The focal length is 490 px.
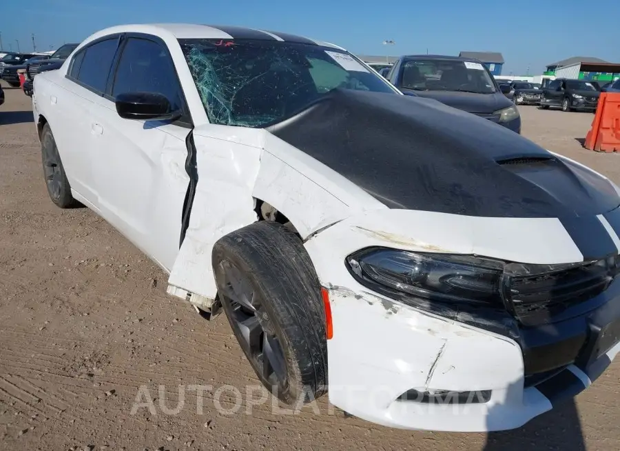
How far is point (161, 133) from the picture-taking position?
8.58ft

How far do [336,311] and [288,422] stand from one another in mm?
742

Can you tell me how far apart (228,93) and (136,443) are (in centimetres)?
174

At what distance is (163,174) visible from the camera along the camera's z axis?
100 inches

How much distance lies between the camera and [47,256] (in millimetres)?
3645

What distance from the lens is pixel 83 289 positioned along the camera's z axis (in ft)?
10.4

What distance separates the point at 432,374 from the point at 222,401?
1072 mm

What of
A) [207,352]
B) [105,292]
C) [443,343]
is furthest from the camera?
[105,292]

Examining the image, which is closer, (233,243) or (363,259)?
(363,259)

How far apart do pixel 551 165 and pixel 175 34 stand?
217 centimetres

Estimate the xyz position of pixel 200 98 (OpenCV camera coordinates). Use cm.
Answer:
(-57, -66, 257)

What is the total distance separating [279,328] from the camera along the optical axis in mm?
1816

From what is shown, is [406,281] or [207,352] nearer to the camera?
[406,281]

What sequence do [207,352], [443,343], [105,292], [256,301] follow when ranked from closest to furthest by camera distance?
[443,343] → [256,301] → [207,352] → [105,292]

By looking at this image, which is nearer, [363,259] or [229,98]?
[363,259]

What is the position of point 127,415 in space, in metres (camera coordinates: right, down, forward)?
(-0.79, 0.81, 2.12)

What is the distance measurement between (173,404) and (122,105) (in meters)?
1.45

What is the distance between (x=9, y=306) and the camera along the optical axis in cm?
294

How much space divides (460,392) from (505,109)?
6380 mm

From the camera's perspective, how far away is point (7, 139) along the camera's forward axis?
8602 millimetres

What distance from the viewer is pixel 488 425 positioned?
1658mm

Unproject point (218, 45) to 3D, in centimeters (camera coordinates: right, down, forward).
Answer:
(-53, -106, 289)

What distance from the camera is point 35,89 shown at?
4.48 m
